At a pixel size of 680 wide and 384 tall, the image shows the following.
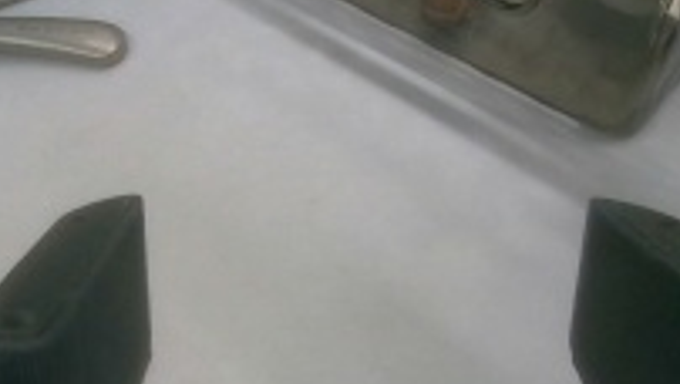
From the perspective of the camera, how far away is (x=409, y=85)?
0.23m

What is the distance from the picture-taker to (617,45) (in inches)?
7.44

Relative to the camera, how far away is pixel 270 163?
22.2 cm

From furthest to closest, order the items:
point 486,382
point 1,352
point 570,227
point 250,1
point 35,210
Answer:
point 250,1 → point 35,210 → point 570,227 → point 486,382 → point 1,352

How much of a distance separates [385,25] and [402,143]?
5.1 centimetres

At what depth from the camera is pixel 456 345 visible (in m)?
0.18

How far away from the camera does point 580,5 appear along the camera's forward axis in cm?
18.6

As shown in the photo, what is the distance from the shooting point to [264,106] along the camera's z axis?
0.772 feet

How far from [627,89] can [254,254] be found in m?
0.11

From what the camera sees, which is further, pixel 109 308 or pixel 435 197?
pixel 435 197

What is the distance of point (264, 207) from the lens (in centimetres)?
21.3

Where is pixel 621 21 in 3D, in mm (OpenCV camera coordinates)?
(68, -41, 183)

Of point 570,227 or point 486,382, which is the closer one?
point 486,382

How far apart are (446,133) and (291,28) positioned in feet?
0.23

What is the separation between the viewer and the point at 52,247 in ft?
0.27

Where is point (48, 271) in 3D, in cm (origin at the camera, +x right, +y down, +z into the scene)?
(-3.1, 0.8, 7.6)

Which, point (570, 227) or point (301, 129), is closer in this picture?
point (570, 227)

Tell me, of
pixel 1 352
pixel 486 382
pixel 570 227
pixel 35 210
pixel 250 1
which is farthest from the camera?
pixel 250 1

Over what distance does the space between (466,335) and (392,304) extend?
0.80 inches

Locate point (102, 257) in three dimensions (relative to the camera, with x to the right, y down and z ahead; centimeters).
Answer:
(-2.6, 0.7, 7.9)

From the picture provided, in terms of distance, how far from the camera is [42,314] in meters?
0.07

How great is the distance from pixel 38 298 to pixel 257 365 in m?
0.12

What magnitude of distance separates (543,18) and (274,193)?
0.290ft
